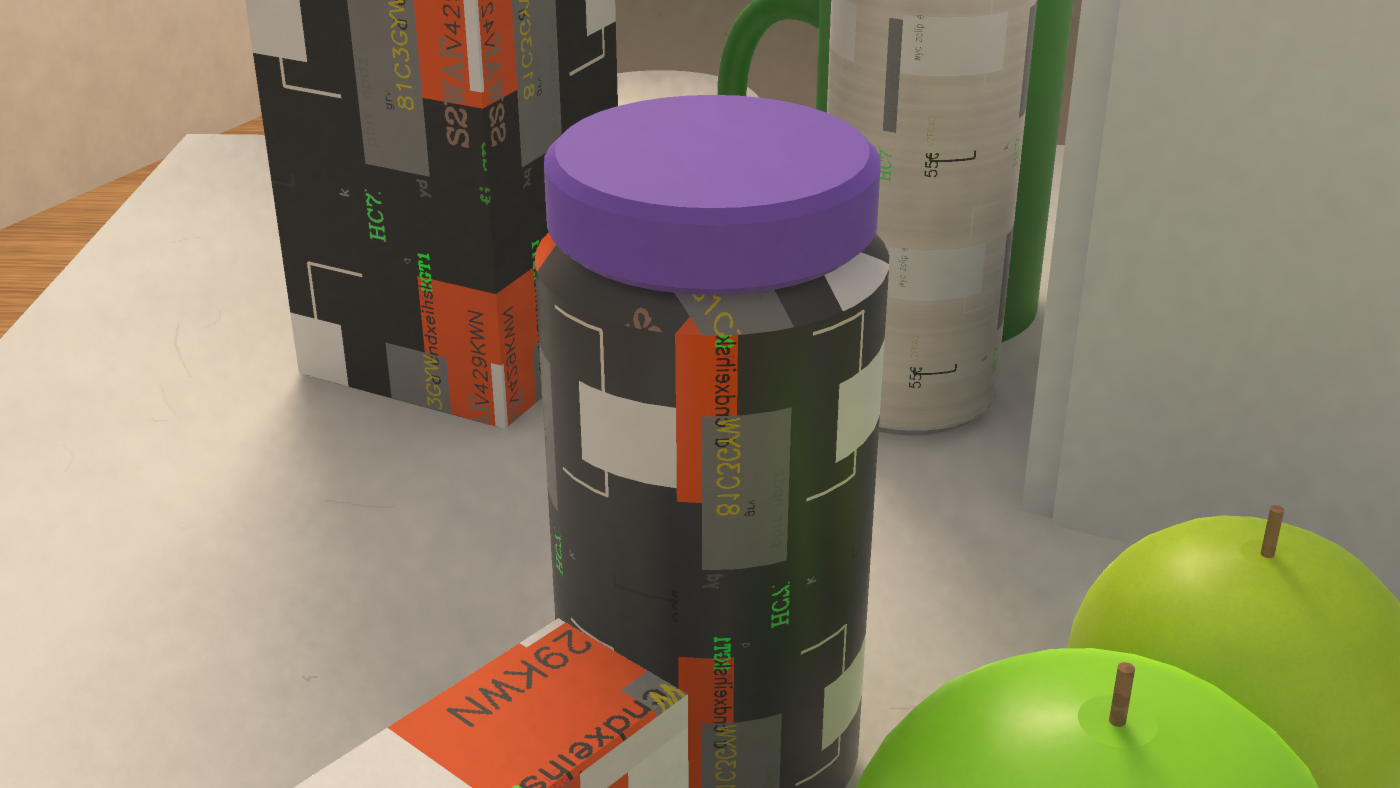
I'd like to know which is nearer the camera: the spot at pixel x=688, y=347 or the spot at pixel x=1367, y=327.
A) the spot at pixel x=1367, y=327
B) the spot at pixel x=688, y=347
B)

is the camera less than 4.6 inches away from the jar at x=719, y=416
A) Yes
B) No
B)

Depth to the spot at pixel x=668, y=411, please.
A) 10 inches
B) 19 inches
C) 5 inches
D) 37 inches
A)

